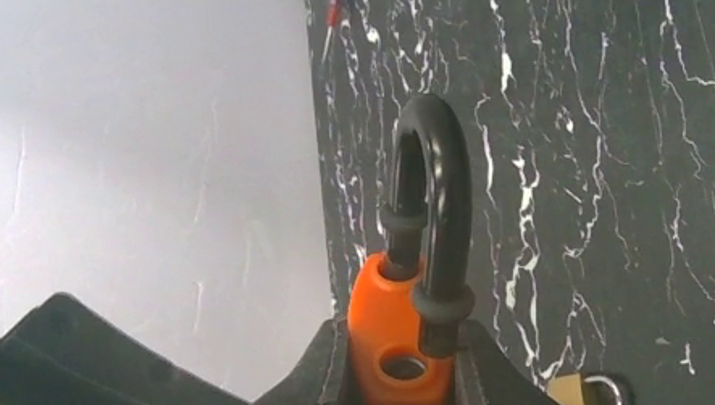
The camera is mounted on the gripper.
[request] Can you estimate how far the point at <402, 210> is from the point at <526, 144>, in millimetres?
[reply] 370 millimetres
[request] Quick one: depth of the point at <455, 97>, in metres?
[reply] 0.568 metres
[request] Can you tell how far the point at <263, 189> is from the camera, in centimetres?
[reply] 88.4 centimetres
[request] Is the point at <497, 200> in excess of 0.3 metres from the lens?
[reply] Yep
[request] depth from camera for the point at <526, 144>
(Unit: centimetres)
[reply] 48.0 centimetres
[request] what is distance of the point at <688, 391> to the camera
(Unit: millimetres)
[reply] 350 millimetres
